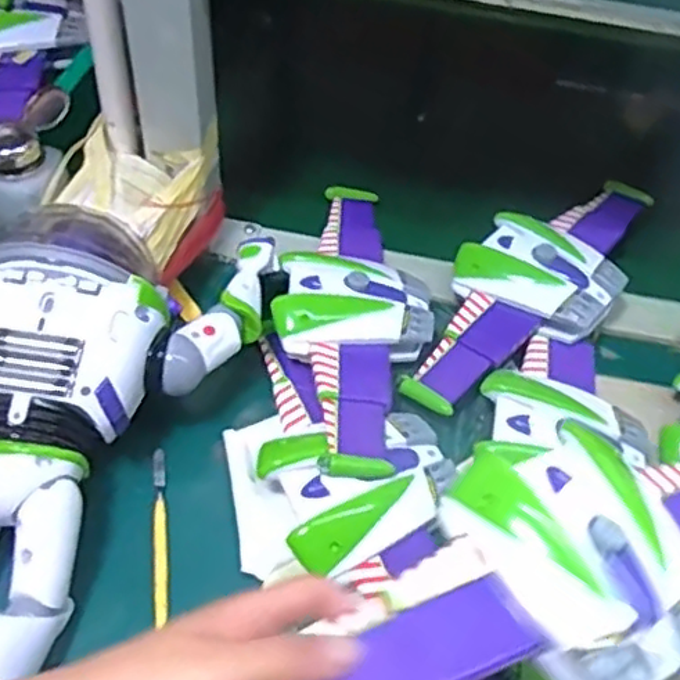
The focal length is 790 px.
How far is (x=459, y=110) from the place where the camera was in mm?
1062

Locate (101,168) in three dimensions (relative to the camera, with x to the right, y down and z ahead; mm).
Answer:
(-156, -113, 519)

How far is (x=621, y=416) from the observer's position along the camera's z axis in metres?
0.511

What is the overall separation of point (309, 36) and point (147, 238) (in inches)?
21.81

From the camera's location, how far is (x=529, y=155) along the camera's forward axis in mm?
1090

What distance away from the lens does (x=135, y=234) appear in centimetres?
48.7

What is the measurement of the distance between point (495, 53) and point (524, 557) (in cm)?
83.8

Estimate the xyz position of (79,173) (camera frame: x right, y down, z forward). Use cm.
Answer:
(-17.0, -10.9, 51.6)

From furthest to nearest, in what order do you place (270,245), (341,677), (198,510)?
(270,245)
(198,510)
(341,677)

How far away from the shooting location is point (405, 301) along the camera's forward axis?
54.4cm

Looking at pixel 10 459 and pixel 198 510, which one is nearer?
pixel 10 459

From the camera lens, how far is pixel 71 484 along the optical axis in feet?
1.381

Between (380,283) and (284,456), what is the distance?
14.4 centimetres

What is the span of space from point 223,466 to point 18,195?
223 millimetres

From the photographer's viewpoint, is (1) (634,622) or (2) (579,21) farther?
(2) (579,21)

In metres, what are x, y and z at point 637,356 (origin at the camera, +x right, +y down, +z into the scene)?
(0.220, 0.012, 0.578)

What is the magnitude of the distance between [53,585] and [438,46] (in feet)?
2.708

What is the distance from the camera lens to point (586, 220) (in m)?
0.615

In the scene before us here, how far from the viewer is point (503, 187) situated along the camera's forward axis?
1.113 metres

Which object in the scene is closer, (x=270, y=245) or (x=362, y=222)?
(x=270, y=245)

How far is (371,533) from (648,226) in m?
0.776

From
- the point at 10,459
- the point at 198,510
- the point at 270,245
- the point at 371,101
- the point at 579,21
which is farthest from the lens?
the point at 371,101

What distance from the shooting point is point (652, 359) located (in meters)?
0.578
